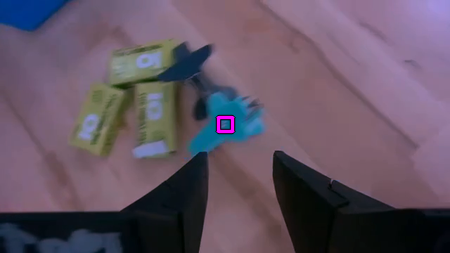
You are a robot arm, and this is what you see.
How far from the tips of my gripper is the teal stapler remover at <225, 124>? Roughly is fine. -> Around 3 centimetres to the teal stapler remover at <225, 124>.
